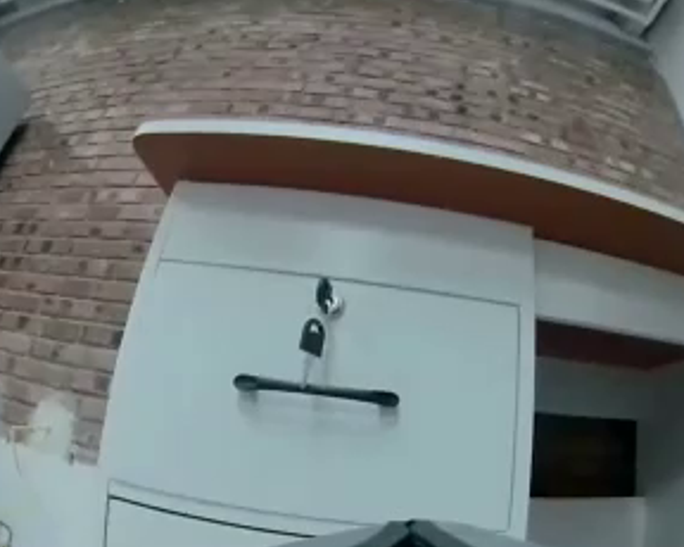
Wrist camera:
Question: Tell me how far into the scene the spot at pixel [369, 139] sits, measured from the camera.
A. 26.5 cm
B. 11.6 cm
C. 17.5 cm
Answer: A

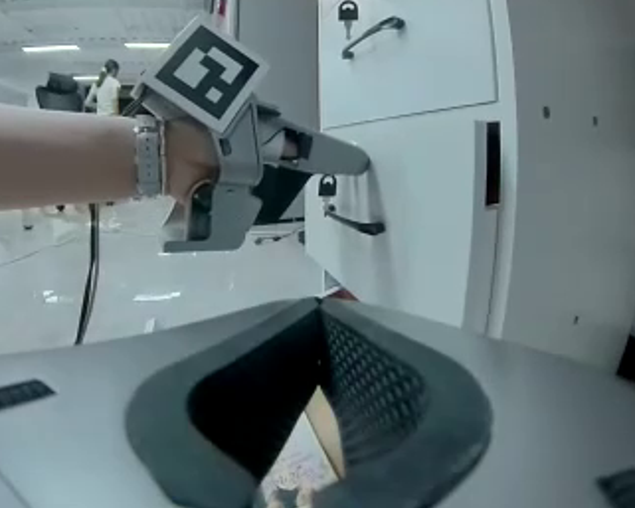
Question: Tell me how far into the scene the spot at pixel [165, 6] sits, measured from the camera.
A. 522.9 cm
B. 310.3 cm
C. 881.1 cm
D. 1484.7 cm
Answer: B

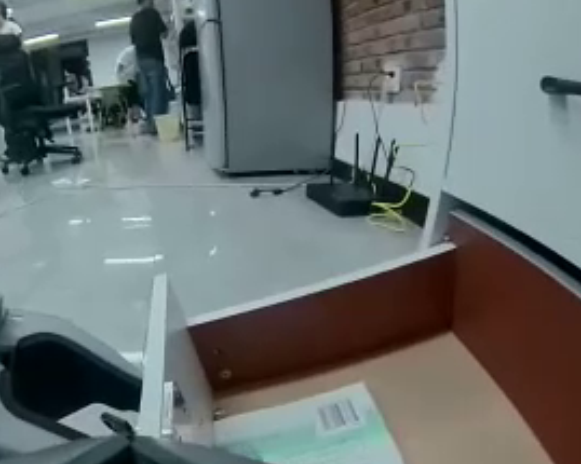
Question: Tell me how far into the scene the spot at pixel [383, 255] sits, measured from the camera.
A. 88.3 cm
B. 155.2 cm
Answer: A

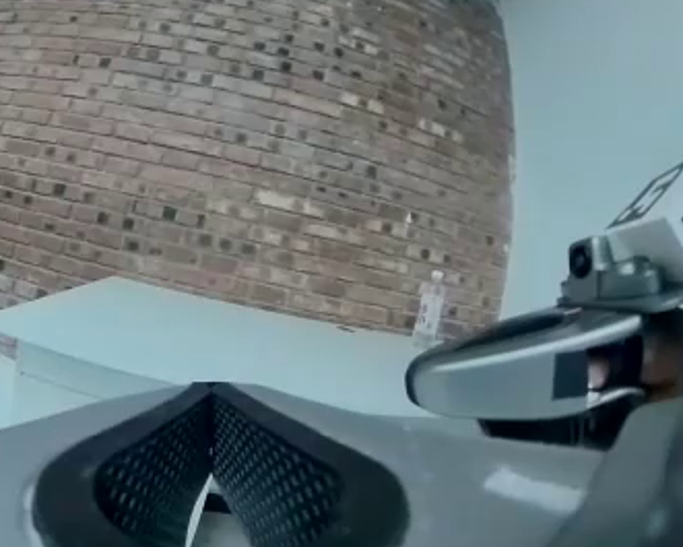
Question: Tell me how far into the scene the spot at pixel [95, 147] sits, measured from the camera.
A. 149.1 cm
B. 70.3 cm
C. 33.1 cm
D. 316.5 cm
Answer: B

